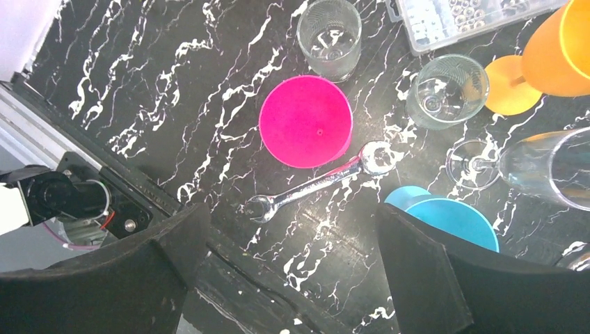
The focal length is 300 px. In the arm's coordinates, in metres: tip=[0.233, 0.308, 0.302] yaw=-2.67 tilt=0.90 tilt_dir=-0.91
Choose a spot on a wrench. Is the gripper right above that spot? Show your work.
Wrench: pixel (361, 163)
Going straight down, the gripper lands at: (337, 184)
Gap right in the image ~ 0.032 m
Gap up in the image ~ 0.028 m
Image right, in the arm's axes = (cos(yaw), sin(yaw)) = (cos(-2.67), sin(-2.67)) = (-0.891, -0.454)
Image up, in the arm's axes = (-sin(yaw), cos(yaw)) = (0.454, -0.891)
Move = gap right * image right + gap up * image up = 0.032 * (-0.891, -0.454) + 0.028 * (0.454, -0.891) = (-0.016, -0.039) m
Goal = tip + move = (0.233, 0.308) + (-0.016, -0.039) = (0.217, 0.269) m
Distance to move = sqrt((-0.016)**2 + (-0.039)**2) = 0.042 m
Lined up (within 0.02 m)? 0.042 >= 0.02, so no
